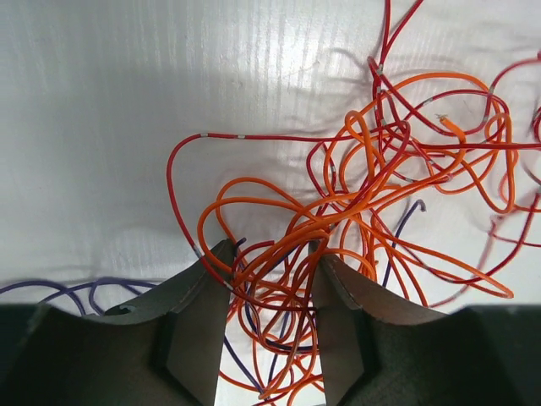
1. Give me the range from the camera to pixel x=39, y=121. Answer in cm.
11.2 cm
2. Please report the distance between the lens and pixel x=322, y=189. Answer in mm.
140 mm
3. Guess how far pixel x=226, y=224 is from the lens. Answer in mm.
142 mm
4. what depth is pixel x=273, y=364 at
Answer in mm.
186 mm
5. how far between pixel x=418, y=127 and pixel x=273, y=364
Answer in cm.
14.4 cm
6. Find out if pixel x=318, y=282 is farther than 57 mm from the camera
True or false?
True
